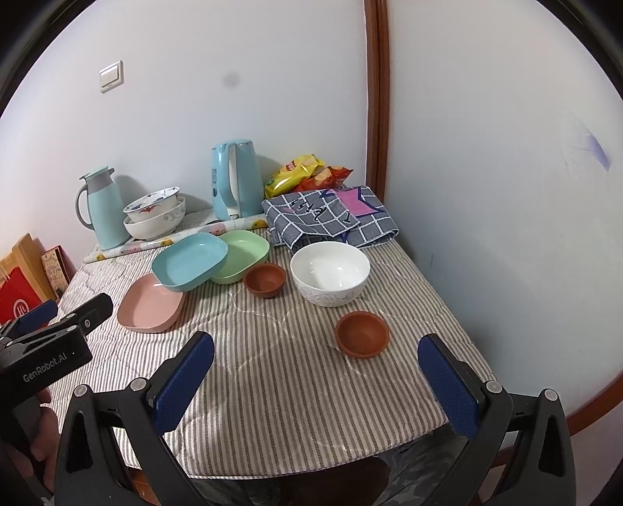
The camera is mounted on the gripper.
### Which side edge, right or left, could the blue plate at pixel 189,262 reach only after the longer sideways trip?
right

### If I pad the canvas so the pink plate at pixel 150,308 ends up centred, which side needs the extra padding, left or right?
left

